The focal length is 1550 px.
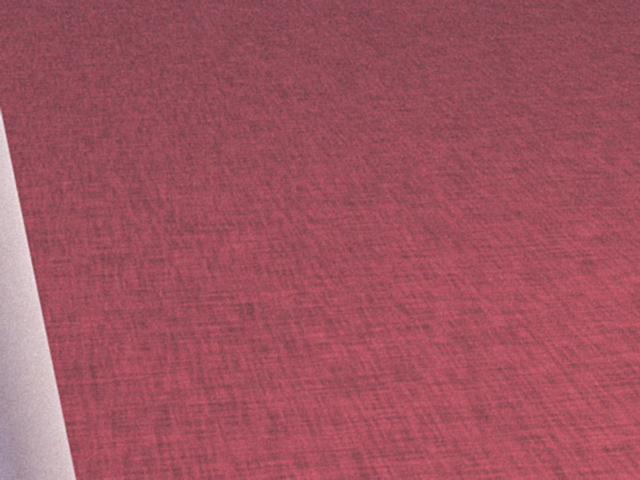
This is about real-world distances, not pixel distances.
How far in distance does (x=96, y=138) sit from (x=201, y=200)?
0.292m

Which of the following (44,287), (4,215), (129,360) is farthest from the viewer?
(44,287)

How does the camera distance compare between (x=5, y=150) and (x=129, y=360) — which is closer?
(x=5, y=150)

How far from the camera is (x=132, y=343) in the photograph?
1410 millimetres

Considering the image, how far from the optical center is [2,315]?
2.007 ft

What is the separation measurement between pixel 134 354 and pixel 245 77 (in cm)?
99.6

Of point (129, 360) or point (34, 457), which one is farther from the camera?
point (129, 360)

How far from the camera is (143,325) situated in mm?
1448

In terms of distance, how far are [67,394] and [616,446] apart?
17.98 inches

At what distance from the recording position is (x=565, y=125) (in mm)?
2085

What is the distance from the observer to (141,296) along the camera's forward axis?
1515 mm

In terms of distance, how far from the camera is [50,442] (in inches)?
25.10

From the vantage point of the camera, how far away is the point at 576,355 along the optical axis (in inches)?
54.70

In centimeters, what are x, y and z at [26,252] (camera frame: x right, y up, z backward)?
(-11.8, -0.5, -62.6)

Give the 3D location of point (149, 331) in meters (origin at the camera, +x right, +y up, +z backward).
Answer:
(-0.158, -0.085, -1.436)

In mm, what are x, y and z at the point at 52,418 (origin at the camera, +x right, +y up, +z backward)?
(-110, -74, -640)

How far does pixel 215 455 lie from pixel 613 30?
1.619m

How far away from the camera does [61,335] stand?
56.15 inches

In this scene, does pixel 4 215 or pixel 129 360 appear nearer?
pixel 4 215

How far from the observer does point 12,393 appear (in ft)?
2.033

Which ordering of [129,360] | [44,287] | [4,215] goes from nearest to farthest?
[4,215]
[129,360]
[44,287]

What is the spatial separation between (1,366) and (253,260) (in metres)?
0.995
